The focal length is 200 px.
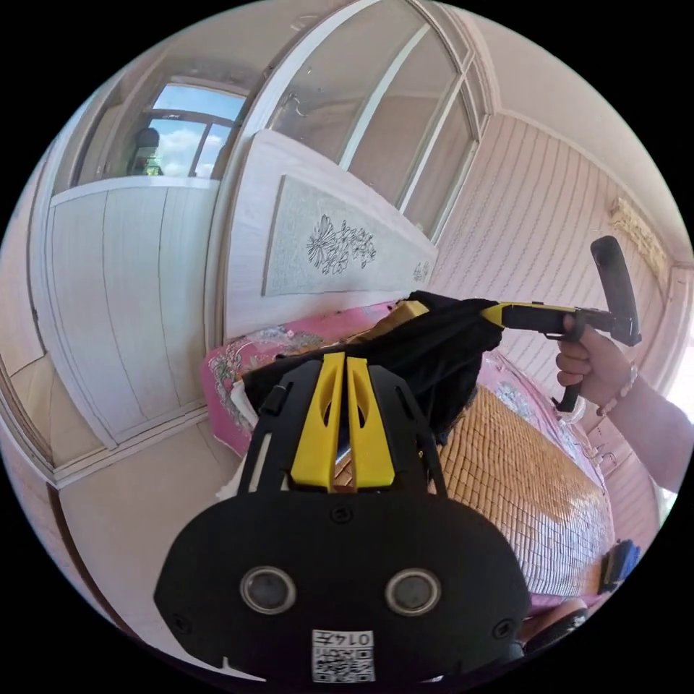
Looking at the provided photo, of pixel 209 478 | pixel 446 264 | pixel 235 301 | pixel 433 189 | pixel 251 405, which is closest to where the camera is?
pixel 251 405

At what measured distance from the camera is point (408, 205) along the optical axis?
3.654 feet

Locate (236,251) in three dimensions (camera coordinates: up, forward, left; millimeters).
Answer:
(261, 438, 292)

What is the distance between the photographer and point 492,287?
1646 mm

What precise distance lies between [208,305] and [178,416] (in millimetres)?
577

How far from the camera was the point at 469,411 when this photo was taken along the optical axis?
2.161 feet

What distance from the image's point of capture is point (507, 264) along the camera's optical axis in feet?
4.889

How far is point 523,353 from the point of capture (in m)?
1.600

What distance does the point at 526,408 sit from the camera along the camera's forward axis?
0.900 m

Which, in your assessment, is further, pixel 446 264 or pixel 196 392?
pixel 446 264

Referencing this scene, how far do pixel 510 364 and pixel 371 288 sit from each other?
1.479m

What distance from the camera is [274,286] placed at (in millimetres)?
589

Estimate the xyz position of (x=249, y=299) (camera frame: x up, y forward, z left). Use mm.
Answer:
(156, 545, 295)

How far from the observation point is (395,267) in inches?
46.90

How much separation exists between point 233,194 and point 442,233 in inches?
82.09

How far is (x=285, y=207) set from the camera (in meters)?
0.467

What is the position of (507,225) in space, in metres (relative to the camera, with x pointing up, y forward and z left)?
(1.234, 1.367, -1.536)

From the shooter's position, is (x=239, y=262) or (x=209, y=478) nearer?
(x=239, y=262)

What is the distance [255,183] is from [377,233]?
0.629m

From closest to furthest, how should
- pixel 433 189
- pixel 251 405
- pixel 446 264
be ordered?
pixel 251 405 → pixel 433 189 → pixel 446 264

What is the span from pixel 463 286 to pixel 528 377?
1.115 m

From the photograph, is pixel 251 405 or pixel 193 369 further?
pixel 193 369

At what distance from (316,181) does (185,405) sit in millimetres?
1009
